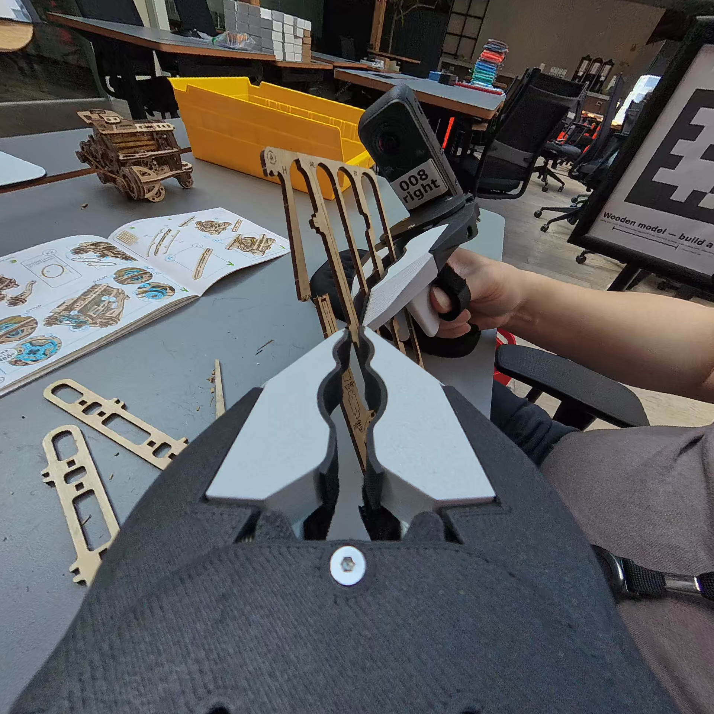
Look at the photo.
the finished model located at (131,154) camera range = 13.7 in
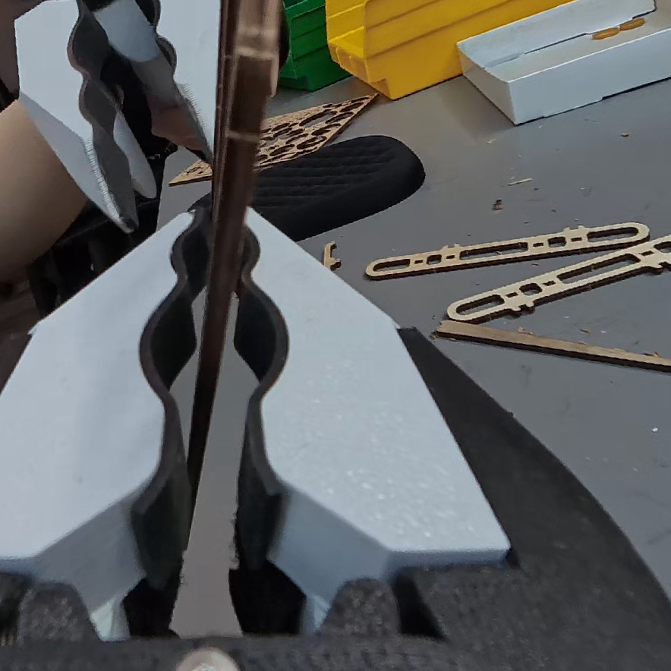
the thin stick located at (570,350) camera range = 10.0 in
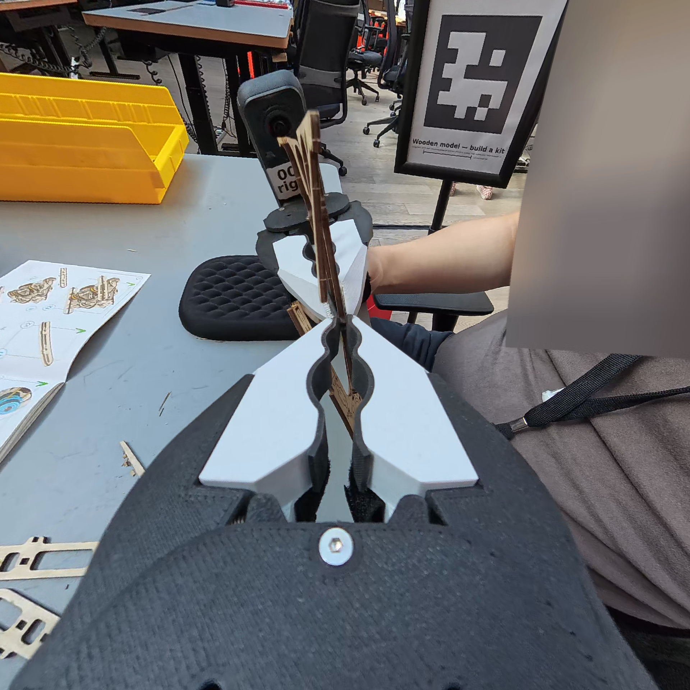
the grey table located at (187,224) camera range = 16.6 in
